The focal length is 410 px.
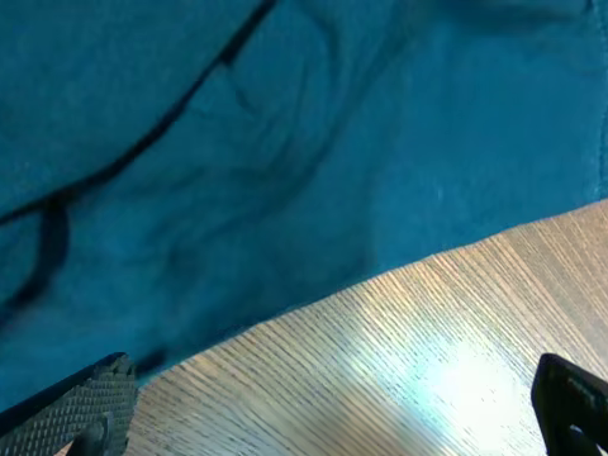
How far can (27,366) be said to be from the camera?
11.1cm

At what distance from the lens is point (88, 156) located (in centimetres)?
8.8

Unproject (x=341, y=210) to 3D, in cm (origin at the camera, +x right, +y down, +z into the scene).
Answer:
(1.4, -0.6, 14.7)

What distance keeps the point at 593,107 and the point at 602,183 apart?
0.038m

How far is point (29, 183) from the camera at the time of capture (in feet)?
0.273

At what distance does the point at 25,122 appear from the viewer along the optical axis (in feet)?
0.269

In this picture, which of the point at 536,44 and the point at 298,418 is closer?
the point at 536,44

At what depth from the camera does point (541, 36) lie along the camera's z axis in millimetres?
150

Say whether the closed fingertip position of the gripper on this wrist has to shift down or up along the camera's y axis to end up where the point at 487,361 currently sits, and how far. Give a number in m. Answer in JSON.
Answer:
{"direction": "down", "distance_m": 0.033}

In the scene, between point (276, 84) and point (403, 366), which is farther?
point (403, 366)

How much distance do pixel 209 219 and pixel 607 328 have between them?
0.229m

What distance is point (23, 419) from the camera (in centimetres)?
6.7

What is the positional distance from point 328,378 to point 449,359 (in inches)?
2.38

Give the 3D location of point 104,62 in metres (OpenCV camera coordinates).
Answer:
(-0.040, -0.033, 0.086)

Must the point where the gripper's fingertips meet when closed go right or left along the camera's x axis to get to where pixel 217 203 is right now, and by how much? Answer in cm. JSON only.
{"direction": "left", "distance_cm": 3.1}

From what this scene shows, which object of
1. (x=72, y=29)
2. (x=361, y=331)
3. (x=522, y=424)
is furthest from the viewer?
(x=522, y=424)

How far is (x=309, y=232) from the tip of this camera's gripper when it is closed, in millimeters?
59

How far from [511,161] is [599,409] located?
11.7 cm

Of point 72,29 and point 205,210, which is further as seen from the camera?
point 205,210

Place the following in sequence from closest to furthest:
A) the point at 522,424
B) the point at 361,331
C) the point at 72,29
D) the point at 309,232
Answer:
the point at 72,29, the point at 309,232, the point at 361,331, the point at 522,424

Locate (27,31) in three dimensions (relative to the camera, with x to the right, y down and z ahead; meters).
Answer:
(-0.051, -0.036, 0.080)

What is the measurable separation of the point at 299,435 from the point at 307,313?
56mm

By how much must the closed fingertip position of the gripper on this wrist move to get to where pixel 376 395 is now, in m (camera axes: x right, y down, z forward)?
(0.026, 0.042, 0.088)

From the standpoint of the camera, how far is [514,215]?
173 mm

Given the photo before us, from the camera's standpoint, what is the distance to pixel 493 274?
187 millimetres

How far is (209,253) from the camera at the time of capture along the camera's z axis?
4.99 inches

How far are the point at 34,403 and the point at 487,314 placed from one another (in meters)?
0.178
